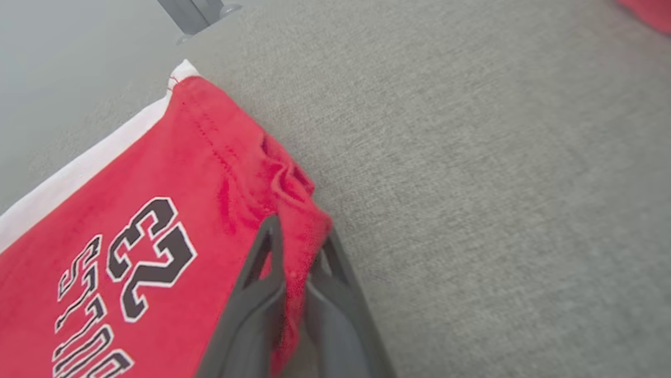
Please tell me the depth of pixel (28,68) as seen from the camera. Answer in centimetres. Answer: 53.3
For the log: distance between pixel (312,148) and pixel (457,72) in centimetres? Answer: 5.7
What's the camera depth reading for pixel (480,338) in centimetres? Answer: 9.7
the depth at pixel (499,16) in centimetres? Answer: 15.6
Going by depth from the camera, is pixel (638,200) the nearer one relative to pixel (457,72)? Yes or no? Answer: Yes
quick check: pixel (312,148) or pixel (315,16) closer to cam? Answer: pixel (312,148)
